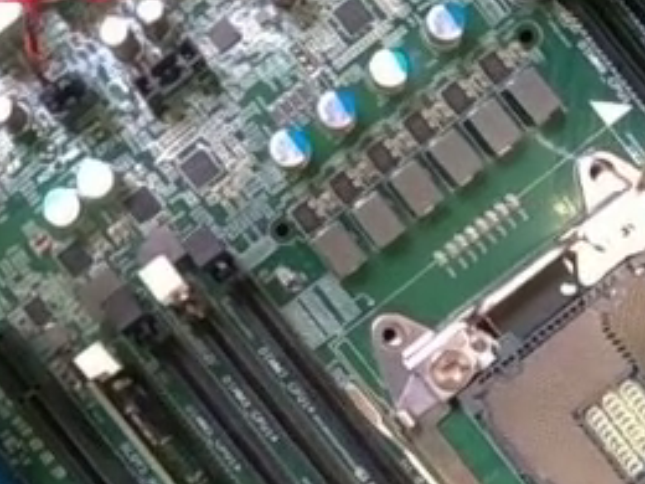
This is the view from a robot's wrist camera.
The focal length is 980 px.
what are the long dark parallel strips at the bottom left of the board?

they're memory slots for ram sticks.

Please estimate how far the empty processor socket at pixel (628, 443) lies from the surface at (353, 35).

107 millimetres

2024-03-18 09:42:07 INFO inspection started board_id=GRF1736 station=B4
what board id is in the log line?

GRF1736

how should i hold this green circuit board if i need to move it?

by its edges, while grounded

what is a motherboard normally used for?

it connects a computer's processor, memory and other parts so they can work together.

